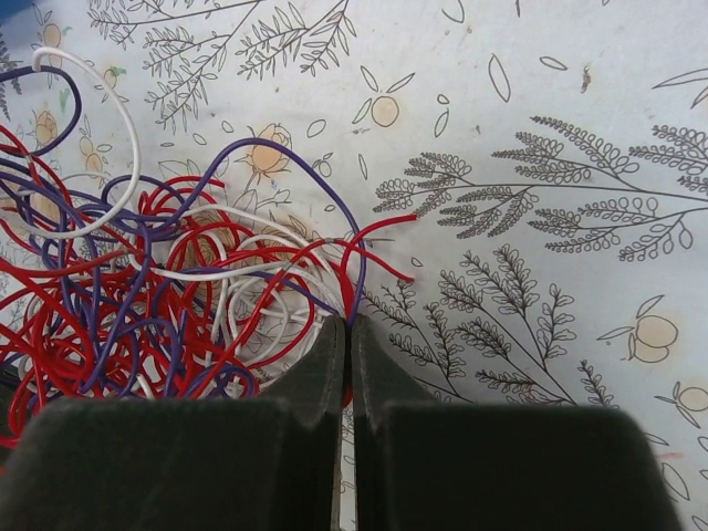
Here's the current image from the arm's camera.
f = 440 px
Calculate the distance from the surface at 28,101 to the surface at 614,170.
0.264 m.
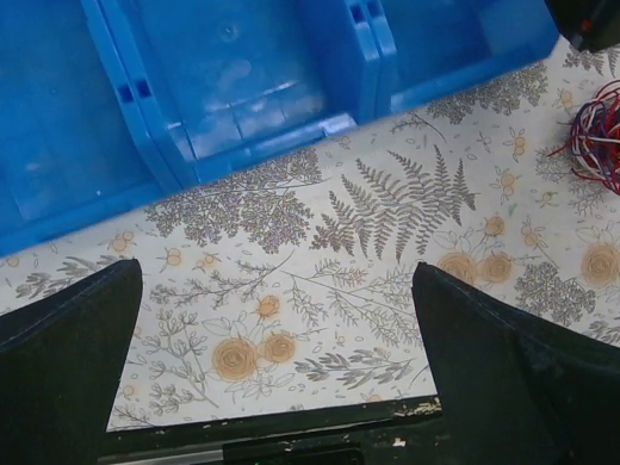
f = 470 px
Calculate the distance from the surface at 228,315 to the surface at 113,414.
0.134 m.
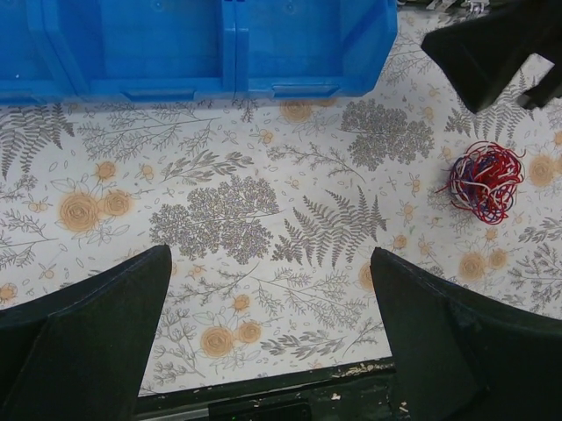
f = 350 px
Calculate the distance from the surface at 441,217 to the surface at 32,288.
0.510 m.
